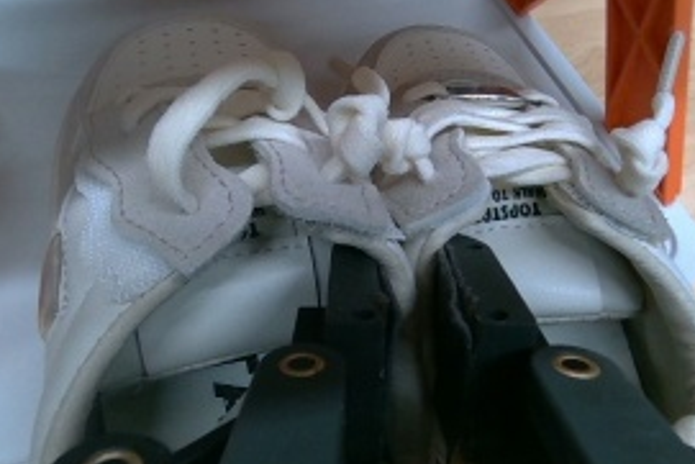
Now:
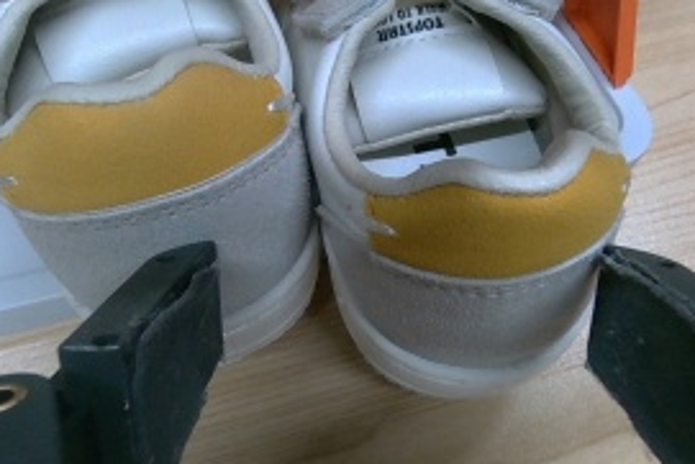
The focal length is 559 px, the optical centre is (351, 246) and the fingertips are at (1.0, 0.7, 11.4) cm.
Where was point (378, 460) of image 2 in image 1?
out of view
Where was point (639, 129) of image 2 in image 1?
[694, 249]
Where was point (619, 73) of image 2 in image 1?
[668, 192]
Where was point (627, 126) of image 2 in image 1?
[680, 248]
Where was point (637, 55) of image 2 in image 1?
[683, 172]
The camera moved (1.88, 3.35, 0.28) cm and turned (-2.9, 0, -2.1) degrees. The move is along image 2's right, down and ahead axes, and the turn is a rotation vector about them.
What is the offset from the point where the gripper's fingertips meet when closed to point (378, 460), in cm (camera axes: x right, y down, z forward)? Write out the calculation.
In image 1: out of view, so can't triangulate
Depth ≈ 13.8 cm
Right of the camera = (x - centre x) · depth / focal length = (378 - 351) · 13.8 / 559 = 0.7 cm
Down from the camera = (y - centre y) · depth / focal length = (460 - 246) · 13.8 / 559 = 5.3 cm
Offset = (right, down, depth) - fingertips = (0.7, 5.3, 13.8) - (1.0, 0.7, 11.4) = (-0.3, 4.6, 2.4) cm
Between the fingers? no
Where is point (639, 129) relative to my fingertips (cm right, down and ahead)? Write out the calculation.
In image 1: (694, 249)
Lens distortion: small
Without the rotation = (694, 249) rotated by (2.9, 0, 2.1) degrees = (694, 233)
Shift in y = 233 - 129 = 104 px
Pixels from centre = 233 - 246 = -13 px
Depth = (focal length · move down - pixels from centre · move ahead) / shift = (559 · 3.35 - (-13) · 0.28) / 104 = (1872.65 - (-3.64)) / 104 = 1876.29 / 104 = 18.0 cm
Right of the camera = (x - centre x) · depth / focal length = (639 - 351) · 18.0 / 559 = 9.3 cm
Down from the camera = (y - centre y) · depth / focal length = (129 - 246) · 18.0 / 559 = -3.8 cm
Offset = (right, down, depth) - fingertips = (9.3, -3.8, 18.0) - (1.0, 0.7, 11.4) = (8.3, -4.5, 6.6) cm
Between the fingers? no
